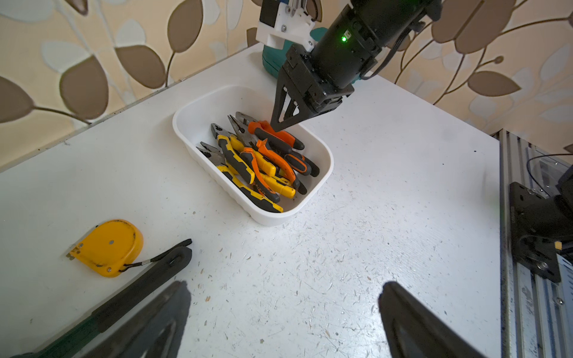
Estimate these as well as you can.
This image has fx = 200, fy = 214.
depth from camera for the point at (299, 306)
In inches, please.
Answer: 10.3 inches
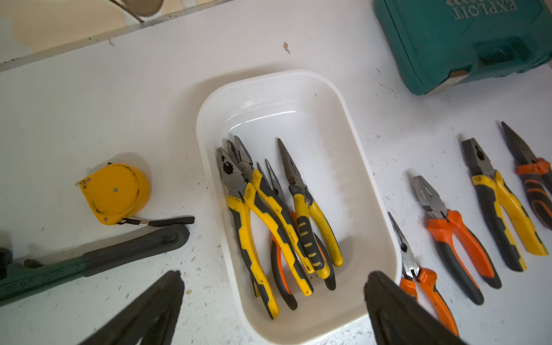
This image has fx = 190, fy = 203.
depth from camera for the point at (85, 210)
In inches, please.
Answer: 8.9 inches
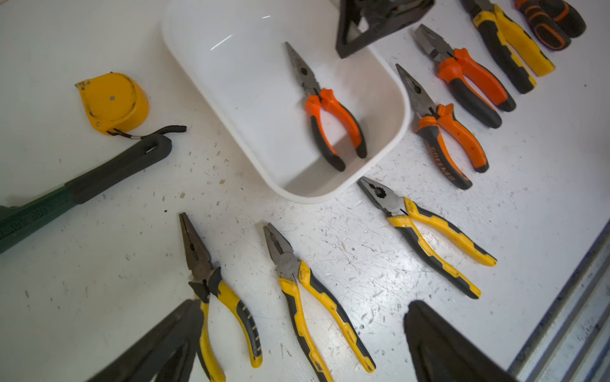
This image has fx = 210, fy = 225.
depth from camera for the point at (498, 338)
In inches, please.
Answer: 9.5 inches
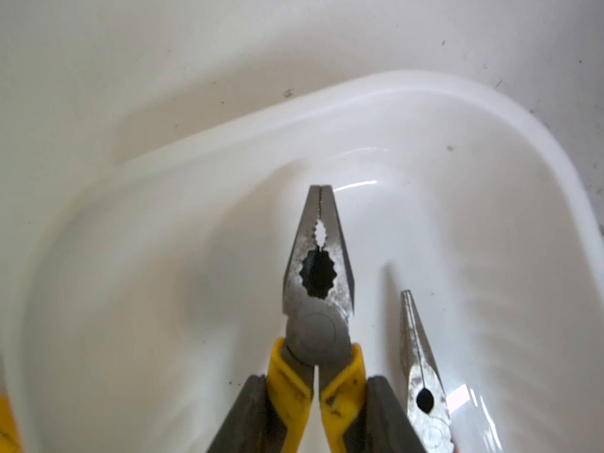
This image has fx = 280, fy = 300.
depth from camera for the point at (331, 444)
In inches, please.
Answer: 2.9 inches
